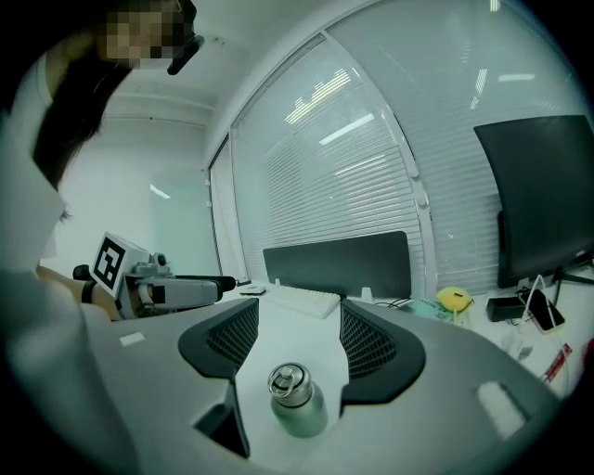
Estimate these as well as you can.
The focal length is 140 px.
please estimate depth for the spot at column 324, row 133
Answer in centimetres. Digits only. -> 58.5
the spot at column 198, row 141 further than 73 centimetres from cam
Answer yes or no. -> yes
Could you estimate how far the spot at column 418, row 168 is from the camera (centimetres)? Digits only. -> 35.5
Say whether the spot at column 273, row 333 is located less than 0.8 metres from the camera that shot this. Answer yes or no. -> yes
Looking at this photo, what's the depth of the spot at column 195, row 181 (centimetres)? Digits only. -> 178.6
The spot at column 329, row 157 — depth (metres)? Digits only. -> 0.584
